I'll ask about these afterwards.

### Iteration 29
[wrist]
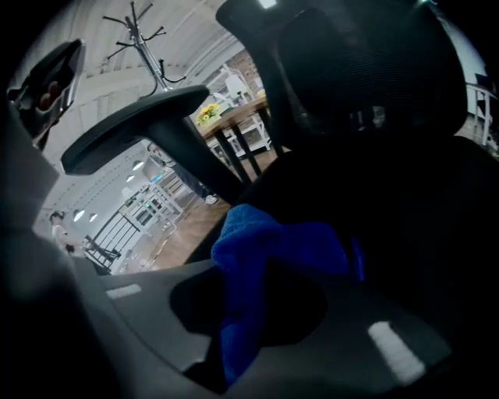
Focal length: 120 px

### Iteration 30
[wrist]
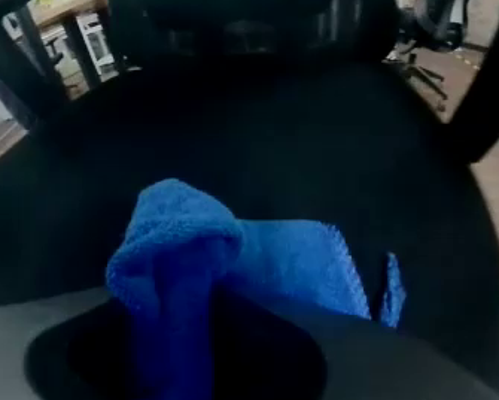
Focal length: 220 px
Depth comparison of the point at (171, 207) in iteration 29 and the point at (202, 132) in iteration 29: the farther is the point at (171, 207) in iteration 29.
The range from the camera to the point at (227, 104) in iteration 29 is 901 mm.
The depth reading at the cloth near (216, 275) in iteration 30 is 91 mm.
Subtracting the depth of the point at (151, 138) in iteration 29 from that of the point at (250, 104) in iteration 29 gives 343 mm.
